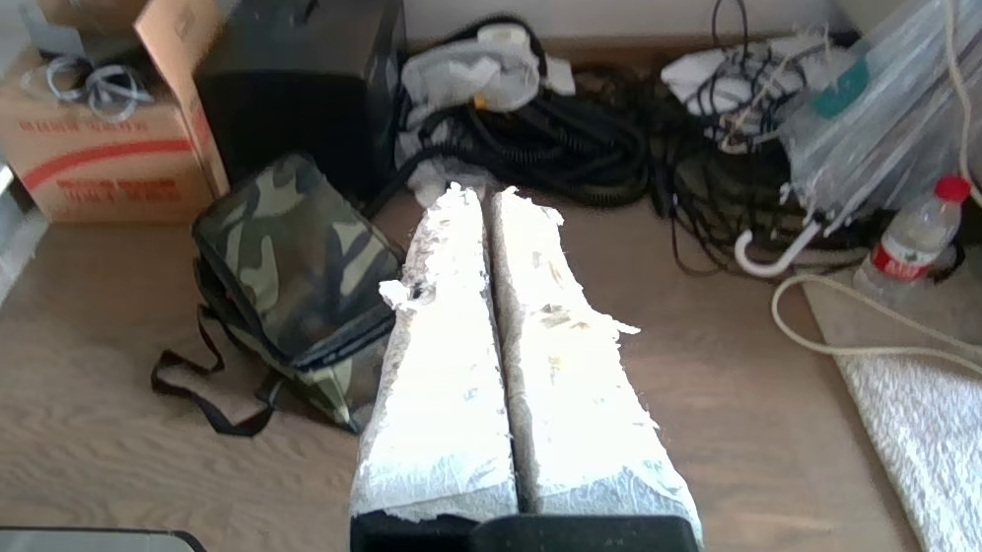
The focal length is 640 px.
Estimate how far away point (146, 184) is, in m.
0.98
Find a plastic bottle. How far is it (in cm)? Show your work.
Pixel: (920, 235)
Opposite edges: (869, 296), (963, 178)
Apparent size = sqrt((963 - 869)^2 + (296 - 178)^2) = 151 px
Actual size ≈ 19.4 cm
Distance from the camera = focal length * actual size / apparent size = 640 * 19.4 / 151 = 82.2 cm
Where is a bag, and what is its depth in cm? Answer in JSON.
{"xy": [293, 266], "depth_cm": 75.7}
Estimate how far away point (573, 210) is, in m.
1.02
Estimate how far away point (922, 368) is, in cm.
80.2
